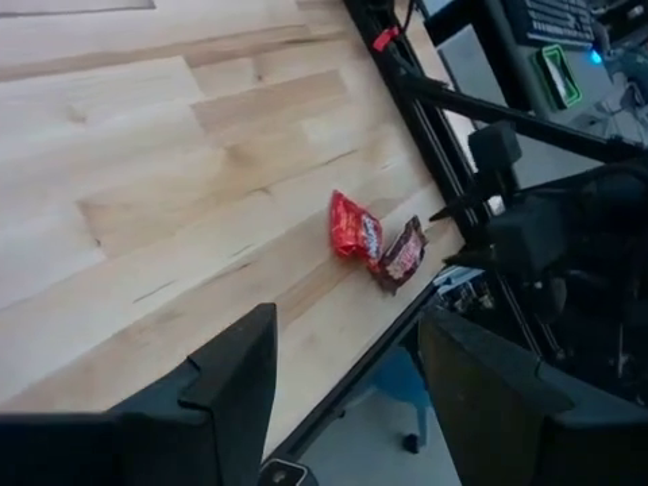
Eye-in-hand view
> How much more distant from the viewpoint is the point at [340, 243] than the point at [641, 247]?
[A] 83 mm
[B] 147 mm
A
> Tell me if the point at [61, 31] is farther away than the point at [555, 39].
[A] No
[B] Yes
A
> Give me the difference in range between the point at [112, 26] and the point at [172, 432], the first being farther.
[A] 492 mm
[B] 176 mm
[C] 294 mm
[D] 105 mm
C
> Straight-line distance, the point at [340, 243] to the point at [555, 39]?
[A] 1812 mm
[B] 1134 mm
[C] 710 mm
C
